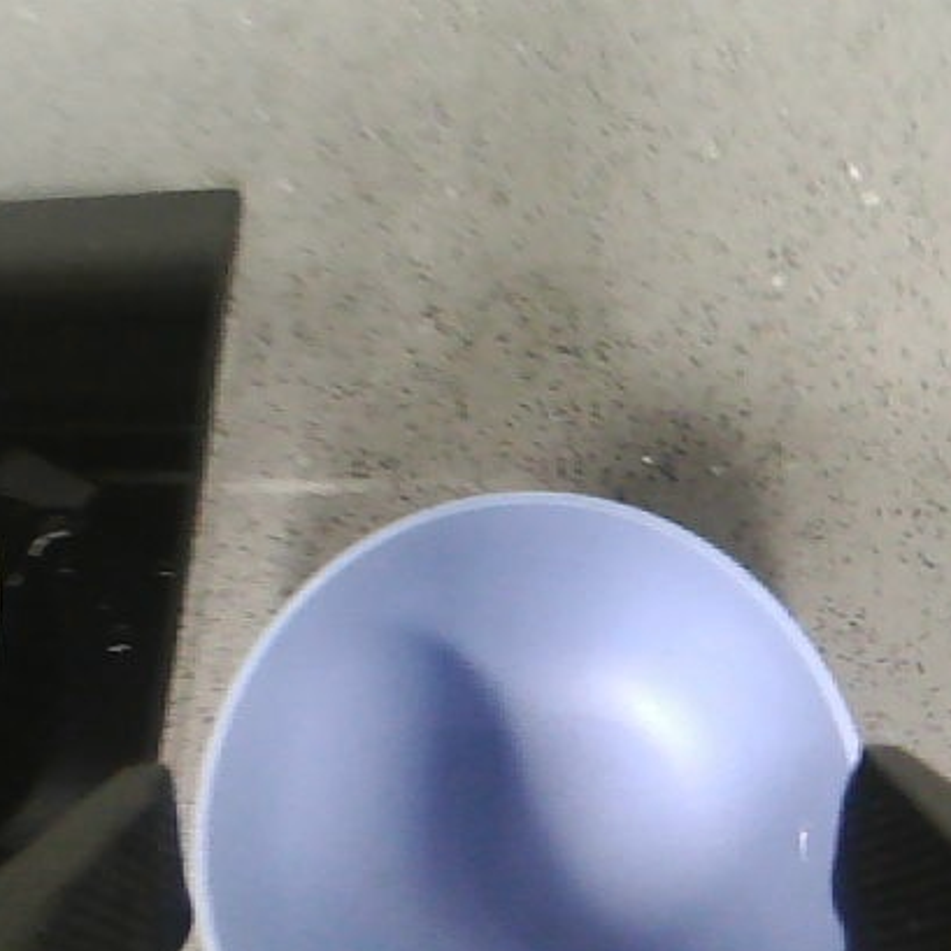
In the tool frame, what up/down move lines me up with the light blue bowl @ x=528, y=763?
down by 10.2 cm
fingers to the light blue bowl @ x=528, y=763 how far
20.3 cm
